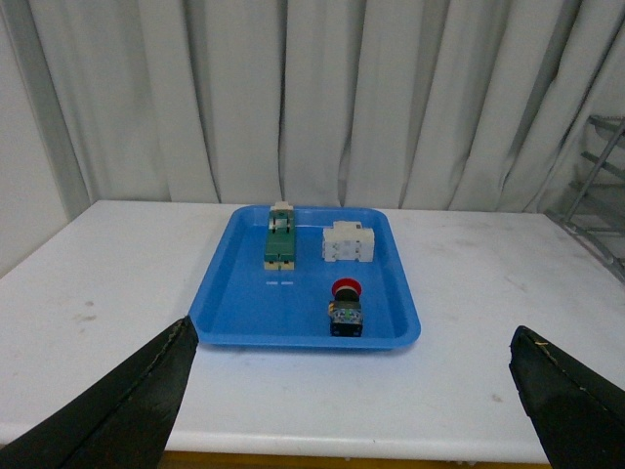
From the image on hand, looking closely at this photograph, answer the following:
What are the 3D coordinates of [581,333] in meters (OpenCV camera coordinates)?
(0.330, 0.114, 0.474)

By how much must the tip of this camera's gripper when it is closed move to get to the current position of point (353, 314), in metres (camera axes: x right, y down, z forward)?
(0.037, 0.062, 0.340)

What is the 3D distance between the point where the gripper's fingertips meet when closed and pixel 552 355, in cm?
4.7

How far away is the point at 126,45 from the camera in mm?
599

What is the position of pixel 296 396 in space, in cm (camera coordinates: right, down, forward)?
(-1.6, 15.6, 38.9)

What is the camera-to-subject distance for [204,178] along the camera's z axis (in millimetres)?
717

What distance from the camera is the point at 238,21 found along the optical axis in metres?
0.569

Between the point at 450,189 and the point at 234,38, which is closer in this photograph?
the point at 234,38

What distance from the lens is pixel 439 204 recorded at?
749mm

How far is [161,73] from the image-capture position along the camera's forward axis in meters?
0.615

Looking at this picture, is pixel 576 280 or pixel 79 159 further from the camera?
pixel 79 159

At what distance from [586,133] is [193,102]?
0.660 metres

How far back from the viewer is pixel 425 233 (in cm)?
67.8

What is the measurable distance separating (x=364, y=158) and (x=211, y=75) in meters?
0.286

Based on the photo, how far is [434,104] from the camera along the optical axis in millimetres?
626

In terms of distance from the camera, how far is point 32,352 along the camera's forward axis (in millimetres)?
431

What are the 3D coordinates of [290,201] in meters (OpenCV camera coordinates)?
(-0.041, -0.073, 0.744)

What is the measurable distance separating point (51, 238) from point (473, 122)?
0.739m

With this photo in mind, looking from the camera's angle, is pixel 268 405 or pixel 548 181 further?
pixel 548 181

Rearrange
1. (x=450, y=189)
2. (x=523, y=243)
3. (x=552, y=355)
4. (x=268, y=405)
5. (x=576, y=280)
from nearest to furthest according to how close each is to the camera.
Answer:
(x=552, y=355)
(x=268, y=405)
(x=576, y=280)
(x=523, y=243)
(x=450, y=189)

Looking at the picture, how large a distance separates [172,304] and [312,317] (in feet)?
0.601

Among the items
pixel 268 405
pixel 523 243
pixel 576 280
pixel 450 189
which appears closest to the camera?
pixel 268 405

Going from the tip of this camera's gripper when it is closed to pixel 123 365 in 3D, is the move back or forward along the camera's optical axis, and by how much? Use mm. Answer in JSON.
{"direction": "back", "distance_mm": 23}

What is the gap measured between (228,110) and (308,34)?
17.5cm

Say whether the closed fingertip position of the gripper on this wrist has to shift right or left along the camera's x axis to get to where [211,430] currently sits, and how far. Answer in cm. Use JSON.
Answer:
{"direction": "left", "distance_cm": 10.1}

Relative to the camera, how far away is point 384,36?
1.880 feet

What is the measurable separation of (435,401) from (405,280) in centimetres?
16.1
